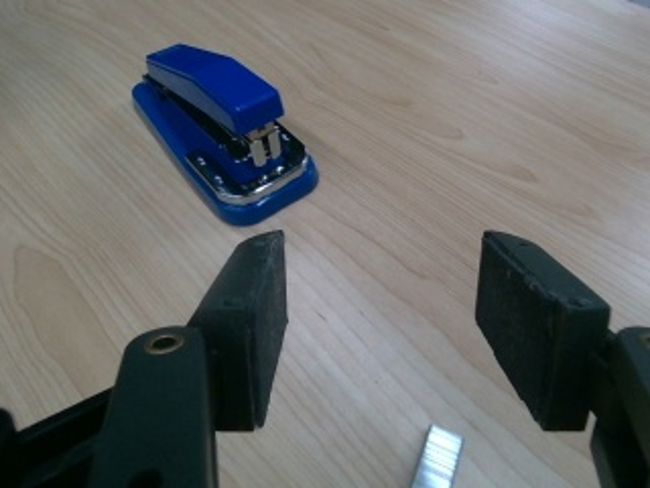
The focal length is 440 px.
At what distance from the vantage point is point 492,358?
0.18m

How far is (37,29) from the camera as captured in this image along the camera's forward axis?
0.34 metres

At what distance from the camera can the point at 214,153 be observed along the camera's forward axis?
23.3cm

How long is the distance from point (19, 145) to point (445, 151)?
0.25m

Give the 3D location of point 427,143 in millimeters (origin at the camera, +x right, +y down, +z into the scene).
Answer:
(61, -59, 257)

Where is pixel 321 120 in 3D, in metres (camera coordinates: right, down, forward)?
(-0.002, -0.076, 0.272)

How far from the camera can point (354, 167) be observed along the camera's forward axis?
9.71 inches

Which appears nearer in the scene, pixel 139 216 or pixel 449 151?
pixel 139 216

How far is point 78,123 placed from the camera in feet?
0.91

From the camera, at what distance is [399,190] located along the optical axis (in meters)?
0.24

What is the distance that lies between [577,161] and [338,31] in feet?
0.65

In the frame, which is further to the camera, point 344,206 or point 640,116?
point 640,116

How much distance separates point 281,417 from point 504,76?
0.26 metres

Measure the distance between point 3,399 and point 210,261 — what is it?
0.310 feet

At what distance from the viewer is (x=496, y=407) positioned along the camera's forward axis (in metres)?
0.17

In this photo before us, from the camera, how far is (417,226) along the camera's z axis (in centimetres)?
22.0

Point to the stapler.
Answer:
[226, 133]

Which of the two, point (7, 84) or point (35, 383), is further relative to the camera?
point (7, 84)
